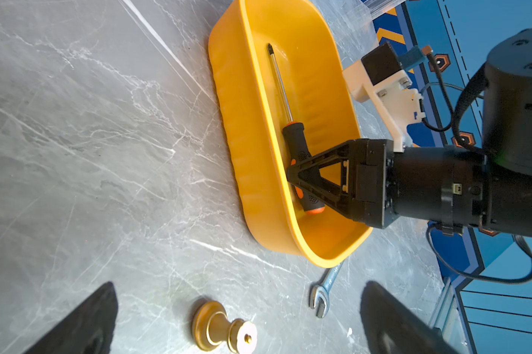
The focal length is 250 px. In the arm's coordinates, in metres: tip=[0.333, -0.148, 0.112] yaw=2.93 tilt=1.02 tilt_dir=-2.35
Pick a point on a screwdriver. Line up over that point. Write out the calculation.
Screwdriver: pixel (296, 141)
Going straight down, the gripper lands at: (138, 277)
Offset right in the picture ≈ 0.158 m
Offset up in the picture ≈ 0.124 m
Picture right, in the arm's axes = (cos(yaw), sin(yaw)) = (cos(2.93), sin(2.93)) = (-0.978, 0.210)
Picture up, in the arm's axes = (-sin(yaw), cos(yaw)) = (-0.210, -0.978)
Move = offset right × picture right + offset up × picture up = 0.158 × (-0.978, 0.210) + 0.124 × (-0.210, -0.978) = (-0.181, -0.088) m
New position = tip + move = (0.333, -0.148) + (-0.181, -0.088) = (0.152, -0.236) m
Distance to move = √((-0.181)² + (-0.088)²) = 0.201 m
Already lined up (within 0.02 m)? 0.201 ≥ 0.02, so no
